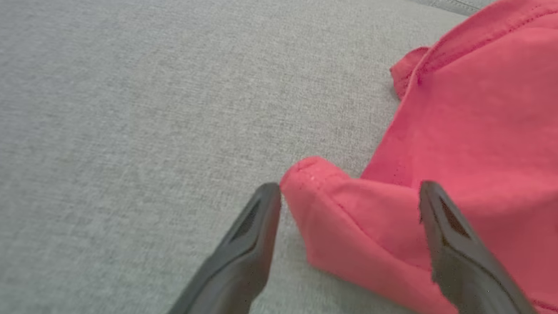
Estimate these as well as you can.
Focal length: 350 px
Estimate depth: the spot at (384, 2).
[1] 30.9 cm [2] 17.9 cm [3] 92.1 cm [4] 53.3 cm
[1] 30.9 cm
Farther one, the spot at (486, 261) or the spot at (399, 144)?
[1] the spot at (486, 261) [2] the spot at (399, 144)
[2] the spot at (399, 144)
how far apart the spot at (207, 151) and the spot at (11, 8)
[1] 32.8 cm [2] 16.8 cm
[2] 16.8 cm
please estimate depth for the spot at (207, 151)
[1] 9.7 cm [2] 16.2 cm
[2] 16.2 cm
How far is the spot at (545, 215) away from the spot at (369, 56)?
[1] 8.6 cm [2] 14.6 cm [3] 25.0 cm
[2] 14.6 cm
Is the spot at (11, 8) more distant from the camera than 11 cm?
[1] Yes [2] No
[1] Yes
